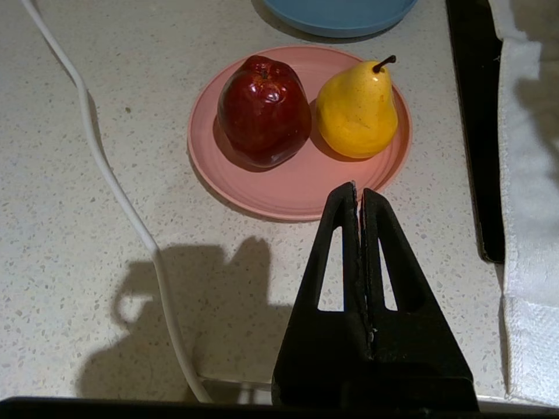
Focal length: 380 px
(1) Measure the straight-line distance from point (502, 42) to point (300, 188).
(A) 44.4 cm (B) 29.9 cm (C) 98.1 cm (D) 66.0 cm
Solution: B
(2) Can you tell if point (502, 42) is closer to the camera than point (77, 192)?
(A) No (B) Yes
Solution: A
(3) Need depth of point (200, 309) from the camera.
(A) 28.5 cm (B) 3.1 cm (C) 13.6 cm (D) 6.5 cm
Solution: A
